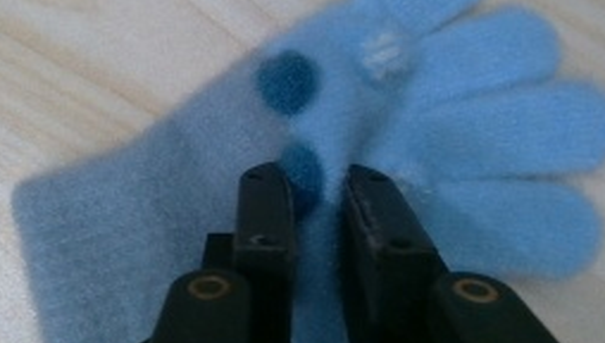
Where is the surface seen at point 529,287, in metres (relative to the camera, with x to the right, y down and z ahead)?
(0.046, 0.023, 0.109)

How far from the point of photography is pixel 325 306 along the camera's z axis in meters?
0.091

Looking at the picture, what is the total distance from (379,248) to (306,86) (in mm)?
35

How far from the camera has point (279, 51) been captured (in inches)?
4.06

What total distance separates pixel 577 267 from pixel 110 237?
9.7 centimetres

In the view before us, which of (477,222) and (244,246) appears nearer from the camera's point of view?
(244,246)

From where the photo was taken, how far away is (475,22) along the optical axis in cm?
11.1

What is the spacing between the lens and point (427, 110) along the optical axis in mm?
97

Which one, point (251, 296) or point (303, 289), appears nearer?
point (251, 296)

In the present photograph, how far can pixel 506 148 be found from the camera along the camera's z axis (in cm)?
9.7

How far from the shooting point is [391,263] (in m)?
0.072

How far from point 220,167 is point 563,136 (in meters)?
0.076

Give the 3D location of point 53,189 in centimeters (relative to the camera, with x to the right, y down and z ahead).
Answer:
(-5.2, 0.4, 10.3)

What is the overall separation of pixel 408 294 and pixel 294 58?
0.047 m

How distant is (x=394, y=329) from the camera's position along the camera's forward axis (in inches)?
2.90

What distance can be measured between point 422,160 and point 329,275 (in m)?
0.027

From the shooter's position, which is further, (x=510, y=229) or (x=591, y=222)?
(x=591, y=222)

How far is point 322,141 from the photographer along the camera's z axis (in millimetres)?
95

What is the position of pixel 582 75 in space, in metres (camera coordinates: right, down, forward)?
(0.063, -0.022, 0.122)

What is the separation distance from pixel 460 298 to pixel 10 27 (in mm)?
113

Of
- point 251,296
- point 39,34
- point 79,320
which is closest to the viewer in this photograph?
point 251,296

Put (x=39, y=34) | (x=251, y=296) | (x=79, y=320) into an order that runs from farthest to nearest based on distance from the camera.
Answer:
(x=39, y=34) > (x=79, y=320) > (x=251, y=296)

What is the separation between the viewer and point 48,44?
116 millimetres
